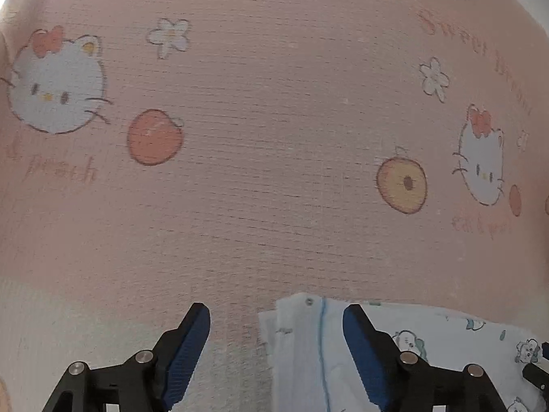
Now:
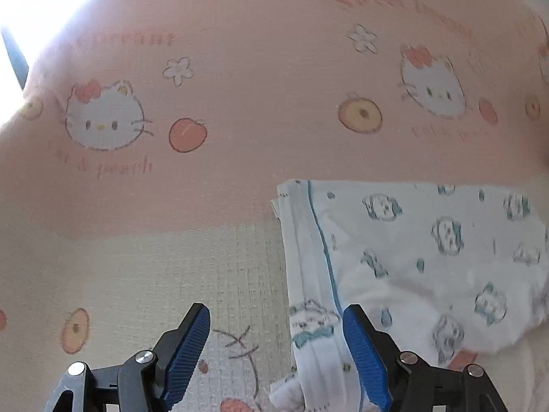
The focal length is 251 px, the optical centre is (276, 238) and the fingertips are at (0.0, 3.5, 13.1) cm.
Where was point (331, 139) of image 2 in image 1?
[361, 212]
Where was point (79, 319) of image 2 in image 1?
out of view
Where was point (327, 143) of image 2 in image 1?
[354, 217]
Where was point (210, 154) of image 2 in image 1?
[179, 179]
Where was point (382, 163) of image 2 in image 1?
[411, 264]
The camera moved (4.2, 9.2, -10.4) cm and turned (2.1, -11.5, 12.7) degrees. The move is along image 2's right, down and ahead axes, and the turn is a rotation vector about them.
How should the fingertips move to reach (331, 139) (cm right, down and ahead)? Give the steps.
Match in image 1: (361, 212)
Lens distortion: small
Corrected for the turn = (361, 212) rotated by (-2.1, 11.5, -12.7) degrees = (413, 194)
Shift in x = 413 - 331 = 82 px
Pixels from centre = 413 - 276 = 137 px
Depth = (focal length × move right - pixels from centre × move ahead) / shift = (251 × 4.2 - 137 × (-10.4)) / 82 = (1054.2 - (-1424.8)) / 82 = 2479 / 82 = 30.2 cm
Right of the camera ≈ 7.2 cm
Down from the camera ≈ -12.9 cm
From the fingertips = (right, down, depth) - fingertips = (7.2, -12.9, 30.2) - (0.0, 3.5, 13.1) = (7.2, -16.4, 17.1) cm
Would closing now pinch that exact spot? no
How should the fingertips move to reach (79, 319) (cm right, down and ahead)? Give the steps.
Match in image 1: out of view, so can't triangulate
Depth ≈ 21.8 cm
Right of the camera ≈ -23.5 cm
Down from the camera ≈ 9.6 cm
From the fingertips = (right, down, depth) - fingertips = (-23.5, 9.6, 21.8) - (0.0, 3.5, 13.1) = (-23.5, 6.1, 8.7) cm
Would closing now pinch that exact spot? no
